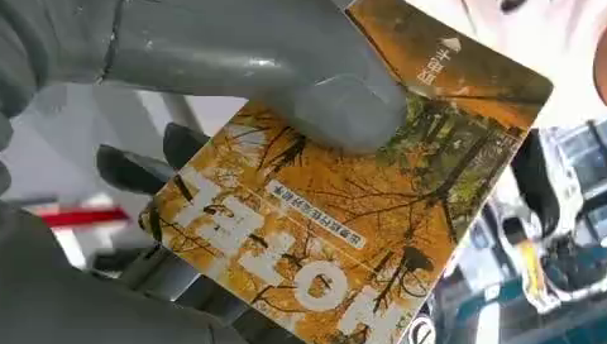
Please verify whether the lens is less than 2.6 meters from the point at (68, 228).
yes

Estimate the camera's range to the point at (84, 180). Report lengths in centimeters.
138.8

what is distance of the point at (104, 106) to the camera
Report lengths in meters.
1.375

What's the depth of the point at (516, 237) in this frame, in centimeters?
177.9

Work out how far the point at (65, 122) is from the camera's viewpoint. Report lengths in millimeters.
1387

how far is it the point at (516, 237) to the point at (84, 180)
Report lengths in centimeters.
131.5

